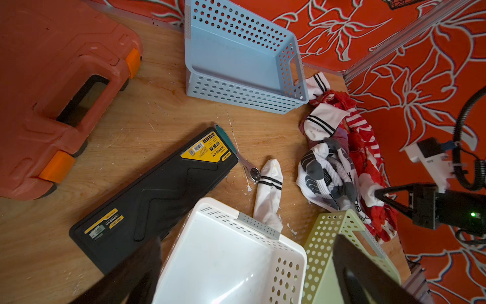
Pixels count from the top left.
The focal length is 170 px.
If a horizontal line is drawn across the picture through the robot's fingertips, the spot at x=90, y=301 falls below it.
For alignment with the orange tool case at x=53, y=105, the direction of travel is left.
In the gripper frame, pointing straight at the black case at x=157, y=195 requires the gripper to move down.
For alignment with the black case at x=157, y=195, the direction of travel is left.
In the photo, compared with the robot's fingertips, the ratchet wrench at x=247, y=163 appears higher.
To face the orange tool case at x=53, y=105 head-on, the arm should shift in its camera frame up.
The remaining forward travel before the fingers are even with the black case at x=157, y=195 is 14.1 centimeters.
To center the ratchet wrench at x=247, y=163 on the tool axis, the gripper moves 0.4 centimeters right and 10.7 centimeters down.
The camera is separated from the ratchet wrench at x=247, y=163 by 36.8 centimeters.
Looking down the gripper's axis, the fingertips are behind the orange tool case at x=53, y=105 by 15.1 centimeters.
